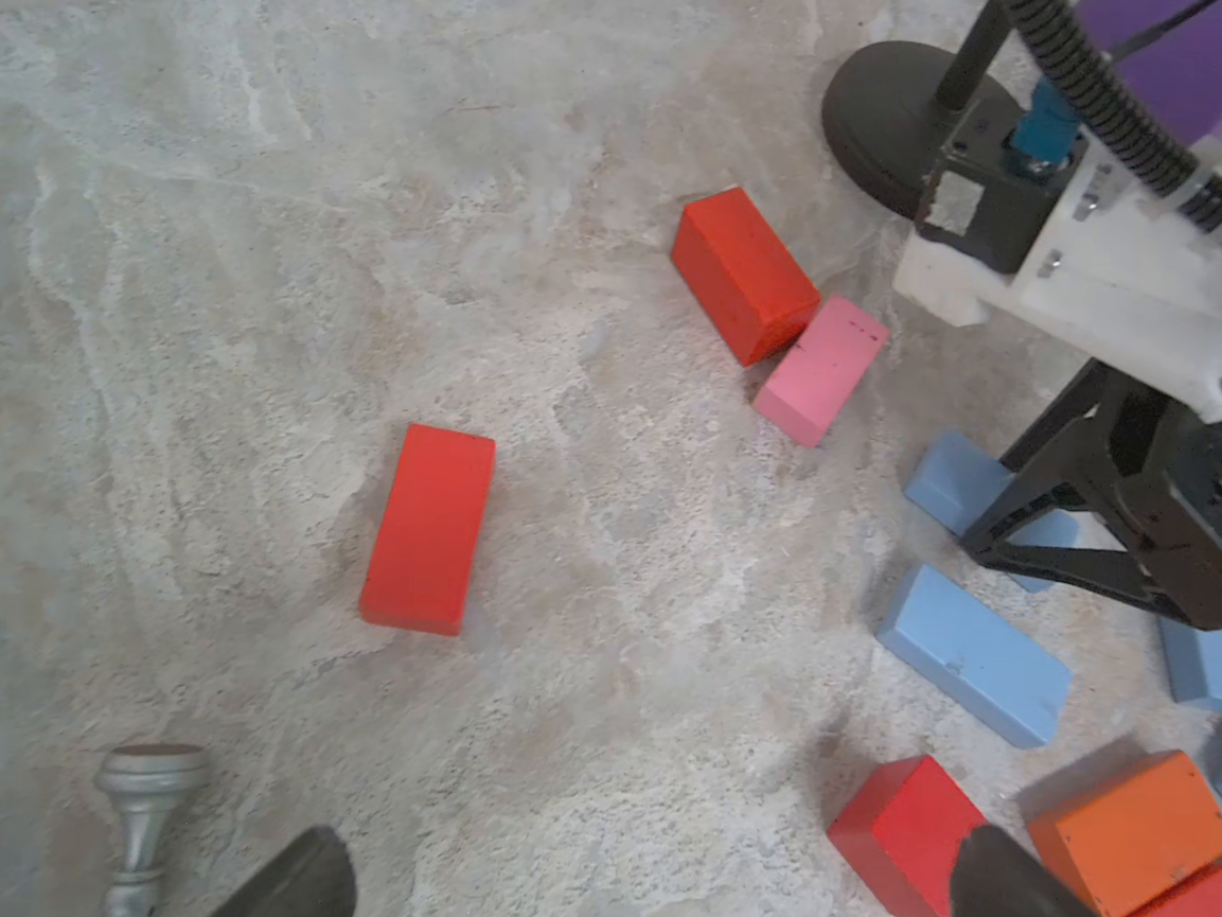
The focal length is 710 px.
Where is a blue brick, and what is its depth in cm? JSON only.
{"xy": [1219, 677], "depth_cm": 24.4}
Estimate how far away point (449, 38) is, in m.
0.331
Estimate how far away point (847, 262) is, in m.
0.316
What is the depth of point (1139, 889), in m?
0.209
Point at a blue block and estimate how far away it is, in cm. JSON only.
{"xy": [957, 642], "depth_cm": 23.3}
